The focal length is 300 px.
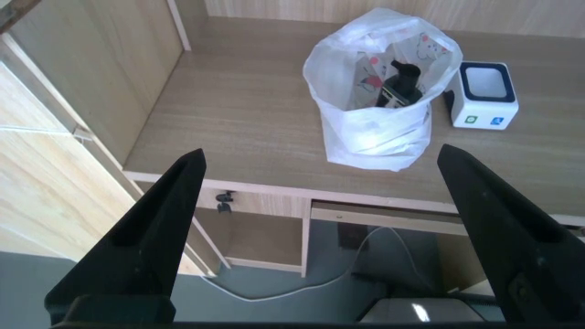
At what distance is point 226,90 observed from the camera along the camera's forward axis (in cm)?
59.7

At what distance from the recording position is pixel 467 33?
0.701m

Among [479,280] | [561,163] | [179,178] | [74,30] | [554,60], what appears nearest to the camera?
[179,178]

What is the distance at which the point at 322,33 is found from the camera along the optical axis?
706 mm

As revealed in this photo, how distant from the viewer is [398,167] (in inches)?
18.03

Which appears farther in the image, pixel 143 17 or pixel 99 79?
pixel 143 17

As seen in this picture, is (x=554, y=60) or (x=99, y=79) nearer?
(x=99, y=79)

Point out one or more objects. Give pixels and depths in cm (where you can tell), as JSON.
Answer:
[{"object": "dark bottle", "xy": [400, 84], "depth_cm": 44.8}, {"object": "white barcode scanner", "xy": [487, 93], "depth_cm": 51.4}, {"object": "shopping bag", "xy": [379, 87]}]

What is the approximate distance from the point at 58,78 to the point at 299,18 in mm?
531

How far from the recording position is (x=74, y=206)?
0.612 m

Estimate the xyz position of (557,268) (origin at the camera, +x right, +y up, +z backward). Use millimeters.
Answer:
(63, -23, -74)

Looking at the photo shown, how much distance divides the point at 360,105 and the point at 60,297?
553mm

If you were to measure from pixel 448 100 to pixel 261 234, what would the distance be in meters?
0.709

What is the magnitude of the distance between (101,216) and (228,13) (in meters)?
0.542

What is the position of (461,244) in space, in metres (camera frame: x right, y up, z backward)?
(0.530, -0.225, -0.967)

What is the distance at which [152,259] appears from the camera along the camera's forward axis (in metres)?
0.087

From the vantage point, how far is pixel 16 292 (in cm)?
109.8

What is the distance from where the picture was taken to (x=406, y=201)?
0.468 m
